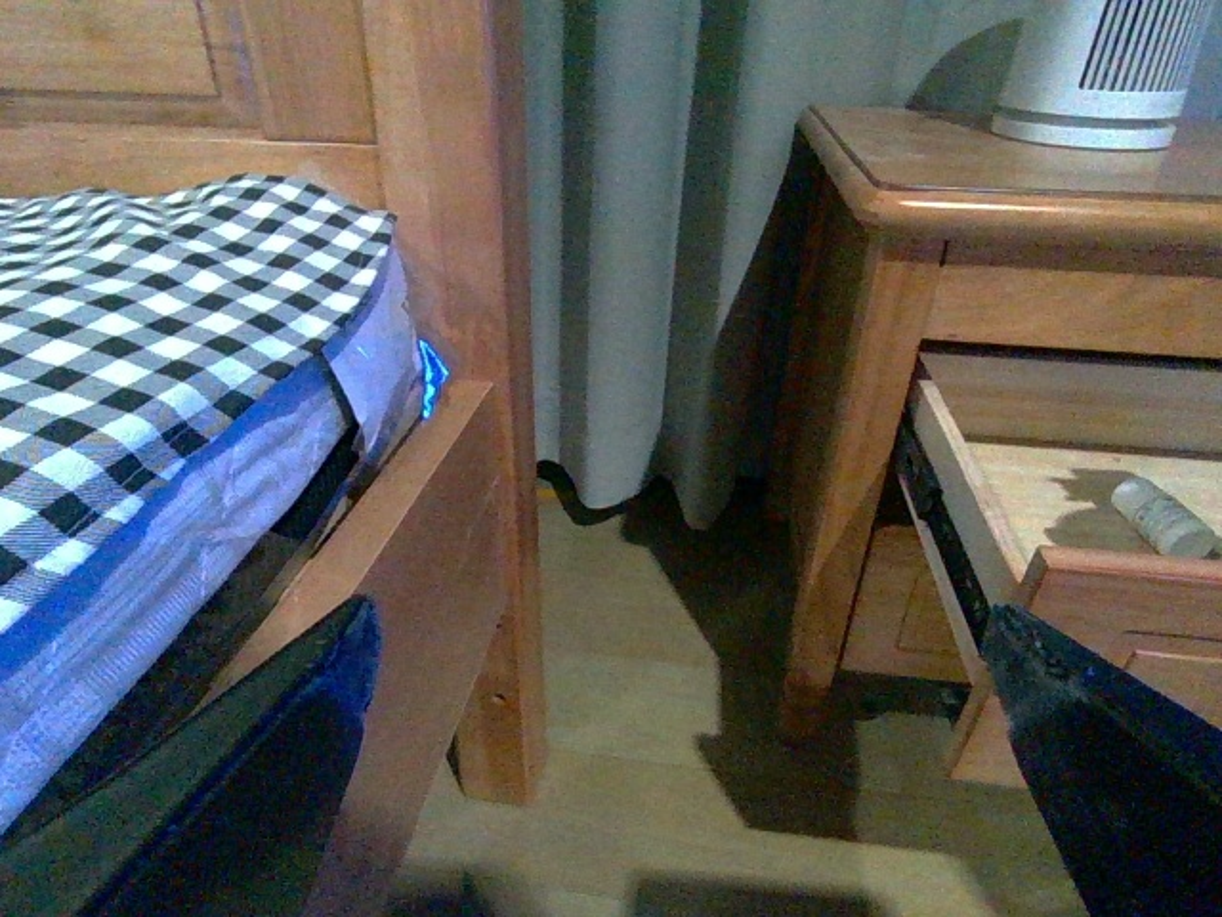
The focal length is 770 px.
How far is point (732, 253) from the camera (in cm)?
75.7
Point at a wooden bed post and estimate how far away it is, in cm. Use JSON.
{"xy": [430, 287], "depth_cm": 39.1}
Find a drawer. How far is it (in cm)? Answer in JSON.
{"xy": [1070, 574], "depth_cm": 26.8}
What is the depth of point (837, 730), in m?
0.708
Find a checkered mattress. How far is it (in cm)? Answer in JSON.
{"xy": [153, 325], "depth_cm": 24.9}
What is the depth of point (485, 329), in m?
0.402
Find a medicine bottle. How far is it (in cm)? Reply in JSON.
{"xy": [1165, 516], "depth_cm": 37.6}
